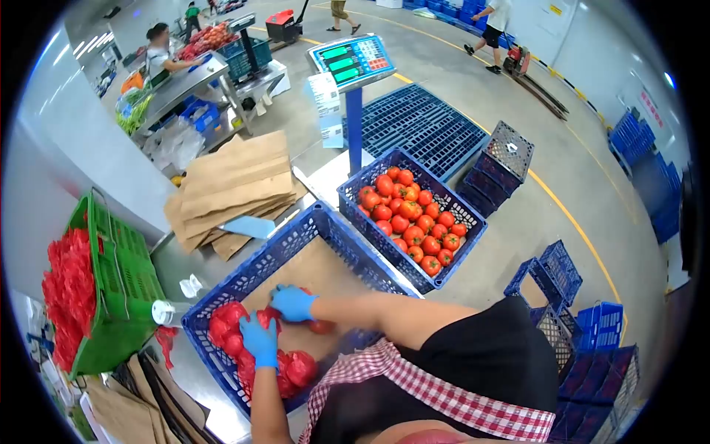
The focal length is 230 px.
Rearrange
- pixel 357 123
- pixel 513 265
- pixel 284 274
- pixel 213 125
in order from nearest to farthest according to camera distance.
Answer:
1. pixel 284 274
2. pixel 357 123
3. pixel 513 265
4. pixel 213 125

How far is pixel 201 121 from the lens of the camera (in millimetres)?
1700

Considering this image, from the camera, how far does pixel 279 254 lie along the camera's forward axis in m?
0.57

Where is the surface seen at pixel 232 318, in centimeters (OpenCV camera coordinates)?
(-31.7, 26.5, 51.3)

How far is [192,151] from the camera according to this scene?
165.6 cm

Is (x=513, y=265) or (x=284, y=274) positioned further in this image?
(x=513, y=265)

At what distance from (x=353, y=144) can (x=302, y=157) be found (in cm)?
118.2

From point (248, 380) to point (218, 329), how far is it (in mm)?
162

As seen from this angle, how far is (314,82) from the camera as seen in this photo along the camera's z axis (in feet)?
1.55

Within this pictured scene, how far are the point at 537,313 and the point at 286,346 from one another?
1.30 metres

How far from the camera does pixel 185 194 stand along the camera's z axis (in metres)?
0.64

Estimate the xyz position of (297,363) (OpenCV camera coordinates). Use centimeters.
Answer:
(-13.0, 35.2, 46.7)

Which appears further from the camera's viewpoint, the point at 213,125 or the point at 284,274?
the point at 213,125

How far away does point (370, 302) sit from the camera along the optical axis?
36.4 cm

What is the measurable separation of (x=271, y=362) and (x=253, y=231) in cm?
40.8

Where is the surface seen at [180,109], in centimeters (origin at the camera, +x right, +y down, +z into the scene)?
(-190.5, -122.8, 178.7)

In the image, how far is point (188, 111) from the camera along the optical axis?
1.73 m

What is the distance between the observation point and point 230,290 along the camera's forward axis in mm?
504

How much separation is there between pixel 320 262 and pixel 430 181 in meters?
0.55

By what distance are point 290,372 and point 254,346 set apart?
4.36 inches

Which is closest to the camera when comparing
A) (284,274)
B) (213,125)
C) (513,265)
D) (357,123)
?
(284,274)

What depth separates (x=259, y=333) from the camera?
453mm

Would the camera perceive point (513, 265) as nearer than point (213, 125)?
Yes
